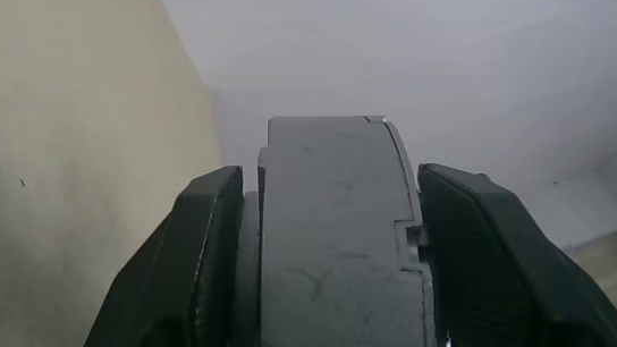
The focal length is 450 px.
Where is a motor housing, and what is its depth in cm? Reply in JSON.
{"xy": [339, 263], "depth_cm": 7.4}
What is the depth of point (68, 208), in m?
0.21
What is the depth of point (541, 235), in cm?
6.8
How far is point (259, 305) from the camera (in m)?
0.07
